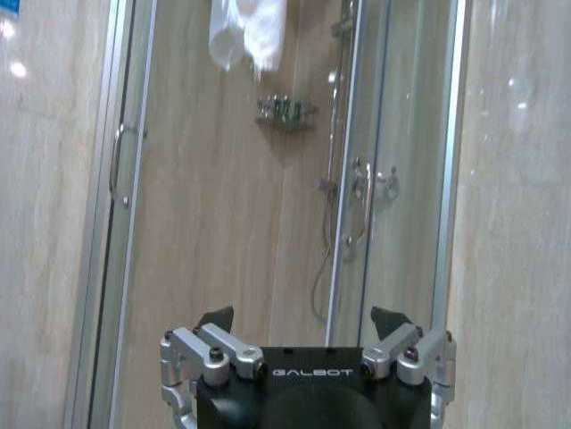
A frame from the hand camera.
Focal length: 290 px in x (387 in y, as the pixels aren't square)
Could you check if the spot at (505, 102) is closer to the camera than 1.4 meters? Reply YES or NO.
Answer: YES
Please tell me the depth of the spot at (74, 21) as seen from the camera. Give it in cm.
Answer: 96.9 centimeters
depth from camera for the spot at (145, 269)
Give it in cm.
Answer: 112.6 centimeters
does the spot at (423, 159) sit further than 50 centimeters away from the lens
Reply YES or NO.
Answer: YES
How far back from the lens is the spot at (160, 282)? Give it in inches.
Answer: 45.7 inches
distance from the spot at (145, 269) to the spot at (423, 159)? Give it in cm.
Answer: 104.4 centimeters
